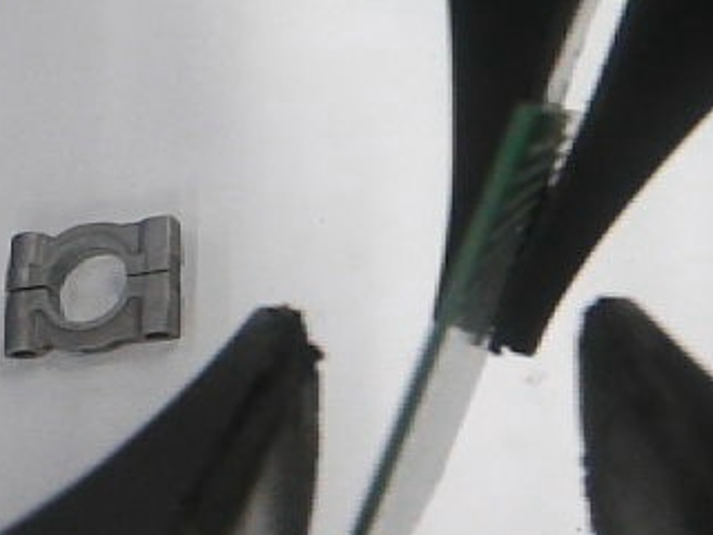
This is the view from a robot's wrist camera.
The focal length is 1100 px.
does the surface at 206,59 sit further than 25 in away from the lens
no
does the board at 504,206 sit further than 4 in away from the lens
yes
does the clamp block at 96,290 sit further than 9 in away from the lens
yes
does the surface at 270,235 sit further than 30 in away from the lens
no
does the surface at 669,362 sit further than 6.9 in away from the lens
no
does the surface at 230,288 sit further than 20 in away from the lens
no
